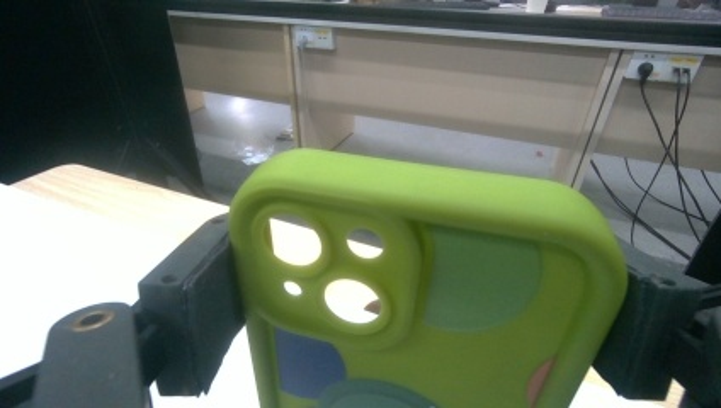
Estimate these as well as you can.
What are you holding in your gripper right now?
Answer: A green phone case
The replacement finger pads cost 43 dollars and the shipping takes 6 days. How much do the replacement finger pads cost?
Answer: The replacement finger pads cost 43 dollars.
Is the case located at (442, 288) or is the spot at pixel (72, 294) the farther one from the camera?
Answer: I'd go with the spot at pixel (72, 294).
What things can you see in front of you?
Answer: I can see a green phone case, my dark gripper jaws, a table with a white surface, desk panels, power outlets and black cables.
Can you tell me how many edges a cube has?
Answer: Twelve edges
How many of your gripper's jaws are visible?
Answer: Two
